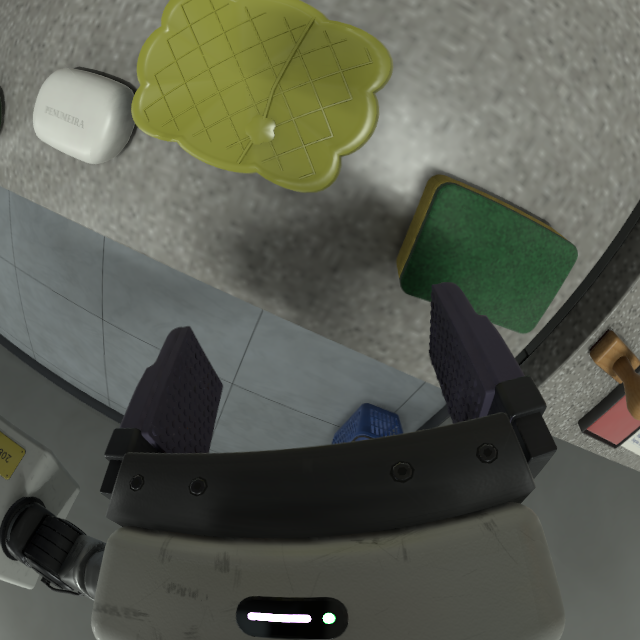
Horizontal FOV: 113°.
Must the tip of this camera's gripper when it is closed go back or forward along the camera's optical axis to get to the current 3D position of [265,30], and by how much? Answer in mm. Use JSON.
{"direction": "back", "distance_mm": 38}

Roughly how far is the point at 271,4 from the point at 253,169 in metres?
0.076

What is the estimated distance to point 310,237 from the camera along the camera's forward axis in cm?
19.3

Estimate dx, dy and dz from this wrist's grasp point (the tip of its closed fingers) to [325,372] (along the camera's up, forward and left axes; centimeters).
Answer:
(-23.0, 133.2, -2.7)

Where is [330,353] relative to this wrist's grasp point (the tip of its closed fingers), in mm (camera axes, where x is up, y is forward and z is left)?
(-136, 1262, -47)

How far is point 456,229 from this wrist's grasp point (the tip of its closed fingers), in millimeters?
89

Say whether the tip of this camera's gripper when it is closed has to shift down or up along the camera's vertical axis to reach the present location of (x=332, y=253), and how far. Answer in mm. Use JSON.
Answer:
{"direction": "up", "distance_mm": 50}

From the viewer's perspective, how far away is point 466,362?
8.7 cm

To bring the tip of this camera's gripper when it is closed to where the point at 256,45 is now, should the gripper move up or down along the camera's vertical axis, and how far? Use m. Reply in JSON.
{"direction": "up", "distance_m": 0.121}

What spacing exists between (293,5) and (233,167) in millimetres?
77

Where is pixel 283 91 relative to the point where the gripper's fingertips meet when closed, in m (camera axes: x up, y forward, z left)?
(0.102, -0.022, 0.013)

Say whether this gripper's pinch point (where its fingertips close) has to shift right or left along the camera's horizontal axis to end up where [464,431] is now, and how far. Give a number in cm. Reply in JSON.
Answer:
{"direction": "right", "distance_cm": 3.2}

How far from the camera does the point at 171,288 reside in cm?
130.3

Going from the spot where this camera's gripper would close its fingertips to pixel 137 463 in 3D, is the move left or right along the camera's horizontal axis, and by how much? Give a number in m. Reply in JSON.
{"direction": "left", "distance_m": 0.044}

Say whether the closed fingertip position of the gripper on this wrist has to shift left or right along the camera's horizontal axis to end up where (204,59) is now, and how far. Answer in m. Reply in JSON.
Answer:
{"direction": "left", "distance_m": 0.047}

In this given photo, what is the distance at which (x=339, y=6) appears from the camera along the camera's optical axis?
0.112 metres

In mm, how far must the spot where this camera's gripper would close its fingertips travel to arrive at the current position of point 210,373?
48

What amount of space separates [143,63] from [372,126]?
111 millimetres

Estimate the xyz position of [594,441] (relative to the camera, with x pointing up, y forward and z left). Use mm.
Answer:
(-150, 280, -340)

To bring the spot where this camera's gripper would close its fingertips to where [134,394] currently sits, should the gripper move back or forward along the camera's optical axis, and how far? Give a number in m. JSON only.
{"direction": "back", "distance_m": 0.034}
